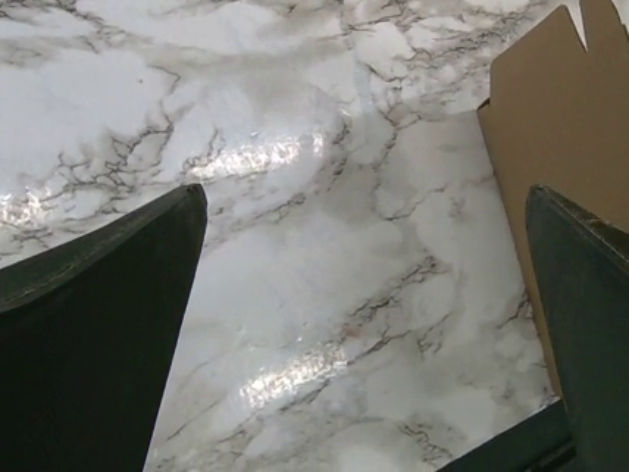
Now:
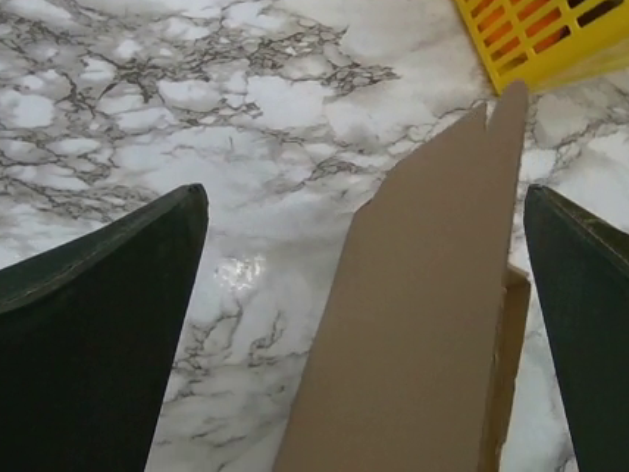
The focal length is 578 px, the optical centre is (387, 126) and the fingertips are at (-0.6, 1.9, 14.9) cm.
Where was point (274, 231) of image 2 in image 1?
[209, 43]
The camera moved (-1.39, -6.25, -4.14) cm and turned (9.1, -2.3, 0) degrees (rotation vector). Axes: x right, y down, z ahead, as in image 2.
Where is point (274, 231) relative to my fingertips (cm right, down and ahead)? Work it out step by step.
Match in image 1: (209, 43)
Lens distortion: small
Corrected for the turn = (209, 43) rotated by (-9.1, 2.3, 0) degrees = (236, 136)
Disparity in y = 136 - 231 = -95 px
Pixels from centre = 136 - 126 = 10 px
Depth = (focal length × move down - pixels from centre × move ahead) / disparity = (578 × (-6.25) - 10 × (-4.14)) / (-95) = (-3612.5 - (-41.4)) / (-95) = -3571.1 / (-95) = 37.6 cm
Right of the camera = (x - centre x) × depth / focal length = (274 - 387) × 37.6 / 578 = -7.4 cm
Down from the camera = (y - centre y) × depth / focal length = (231 - 126) × 37.6 / 578 = 6.8 cm
Offset = (right, down, depth) - fingertips = (-7.4, 6.8, 37.6) - (-0.6, 1.9, 14.9) = (-6.8, 4.9, 22.7) cm
Between the fingers? no
